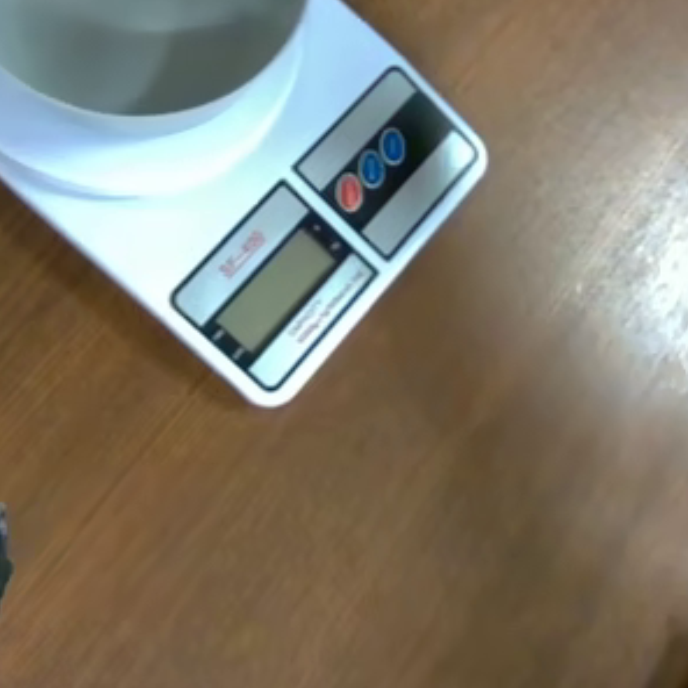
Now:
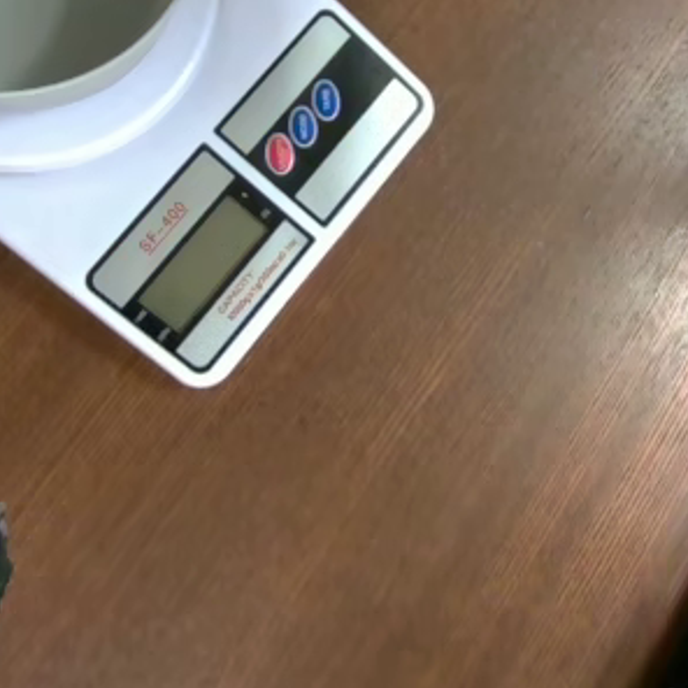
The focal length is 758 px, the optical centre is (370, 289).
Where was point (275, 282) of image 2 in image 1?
[341, 310]
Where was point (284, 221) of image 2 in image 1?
[351, 255]
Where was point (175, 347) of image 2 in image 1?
[248, 366]
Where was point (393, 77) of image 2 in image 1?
[453, 129]
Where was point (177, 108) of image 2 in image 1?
[261, 145]
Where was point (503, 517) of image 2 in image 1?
[544, 545]
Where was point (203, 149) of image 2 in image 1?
[281, 184]
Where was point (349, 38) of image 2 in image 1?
[415, 92]
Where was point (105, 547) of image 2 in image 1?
[169, 558]
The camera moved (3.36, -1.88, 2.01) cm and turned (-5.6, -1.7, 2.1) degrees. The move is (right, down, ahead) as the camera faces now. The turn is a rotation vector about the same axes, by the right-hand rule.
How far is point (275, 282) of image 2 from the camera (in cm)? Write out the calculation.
In image 1: (341, 310)
Lens distortion: small
Without the rotation = (341, 310) rotated by (5.6, 1.7, -2.1) degrees = (363, 236)
Parallax in x = 363 − 275 = 88 px
Pixels from centre = 363 − 370 = -7 px
Depth = (focal length × move right − pixels from centre × move ahead) / parallax = (758 × 3.36 − (-7) × 2.01) / 88 = (2546.88 − (-14.07)) / 88 = 2560.95 / 88 = 29.1 cm
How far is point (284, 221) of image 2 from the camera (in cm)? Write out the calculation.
In image 1: (351, 255)
Lens distortion: small
Without the rotation = (351, 255) rotated by (5.6, 1.7, -2.1) degrees = (371, 181)
Parallax in x = 371 − 284 = 87 px
Pixels from centre = 371 − 370 = 1 px
Depth = (focal length × move right − pixels from centre × move ahead) / parallax = (758 × 3.36 − 1 × 2.01) / 87 = (2546.88 − 2.01) / 87 = 2544.87 / 87 = 29.3 cm
